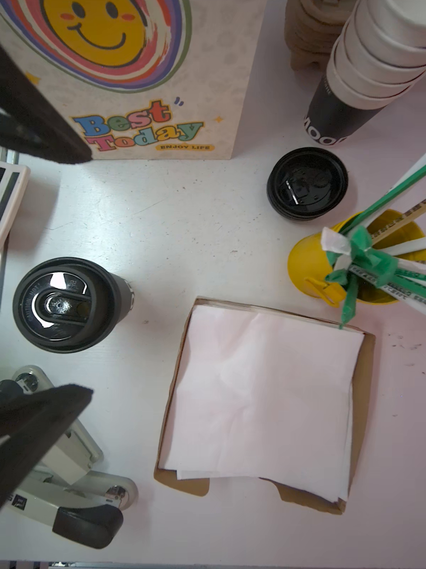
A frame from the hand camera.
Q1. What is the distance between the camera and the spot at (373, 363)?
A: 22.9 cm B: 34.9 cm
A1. B: 34.9 cm

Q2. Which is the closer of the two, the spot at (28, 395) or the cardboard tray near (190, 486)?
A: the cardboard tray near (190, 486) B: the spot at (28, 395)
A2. B: the spot at (28, 395)

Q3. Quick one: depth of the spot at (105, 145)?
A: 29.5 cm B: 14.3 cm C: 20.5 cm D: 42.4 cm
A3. A: 29.5 cm

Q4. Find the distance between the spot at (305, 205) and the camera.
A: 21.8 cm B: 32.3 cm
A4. B: 32.3 cm

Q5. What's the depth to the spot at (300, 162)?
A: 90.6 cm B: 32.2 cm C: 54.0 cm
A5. B: 32.2 cm

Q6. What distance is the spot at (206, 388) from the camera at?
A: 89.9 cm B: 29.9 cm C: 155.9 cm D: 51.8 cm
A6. B: 29.9 cm

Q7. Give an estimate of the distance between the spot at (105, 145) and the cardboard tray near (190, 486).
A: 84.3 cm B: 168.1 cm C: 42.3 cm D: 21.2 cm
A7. C: 42.3 cm

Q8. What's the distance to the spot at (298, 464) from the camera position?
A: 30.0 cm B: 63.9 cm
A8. A: 30.0 cm

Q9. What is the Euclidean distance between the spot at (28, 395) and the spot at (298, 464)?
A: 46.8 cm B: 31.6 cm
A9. B: 31.6 cm

